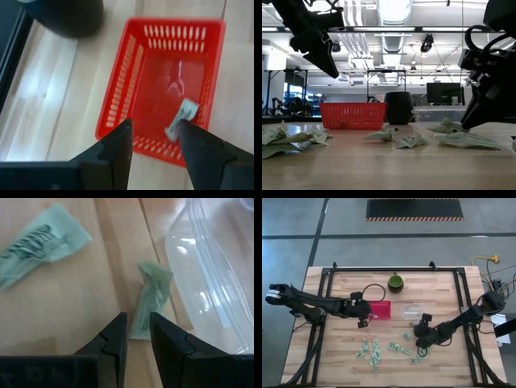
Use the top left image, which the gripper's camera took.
> How far left or right should I steer the arm to line up with the red basket at (120, 90)?
A. right 0.036 m
B. left 0.036 m
B
> Along the approach direction, how far must the gripper still advance to reach the red basket at (120, 90)?
A. 0.051 m
B. 0.106 m
B
